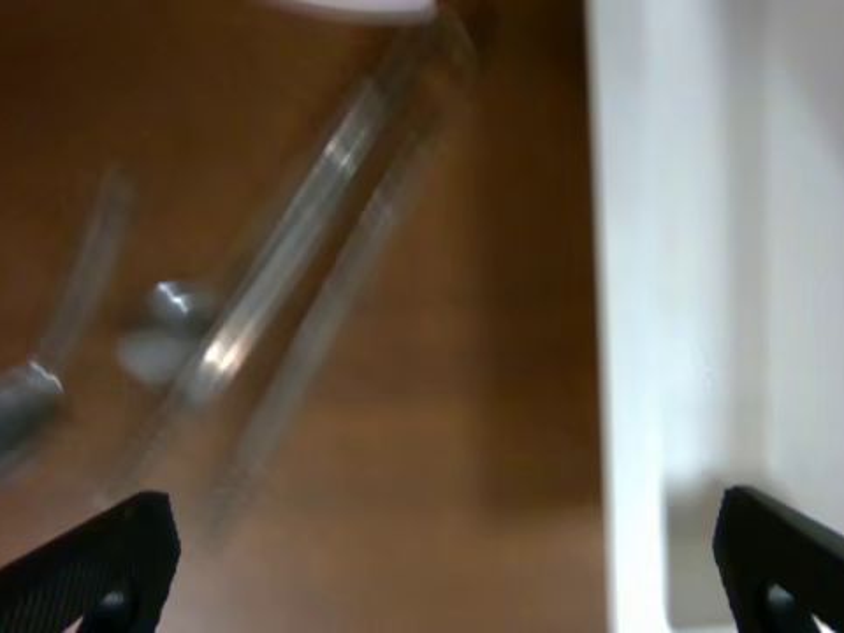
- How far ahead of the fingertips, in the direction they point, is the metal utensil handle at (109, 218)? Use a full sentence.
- In the pointing direction, the distance still to close between the jaws and the metal utensil handle at (109, 218) is 14.5 cm.
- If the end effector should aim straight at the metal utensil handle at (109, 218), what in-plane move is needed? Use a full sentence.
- To aim the arm at the metal utensil handle at (109, 218), jog it 13.3 cm left and 0.9 cm up.
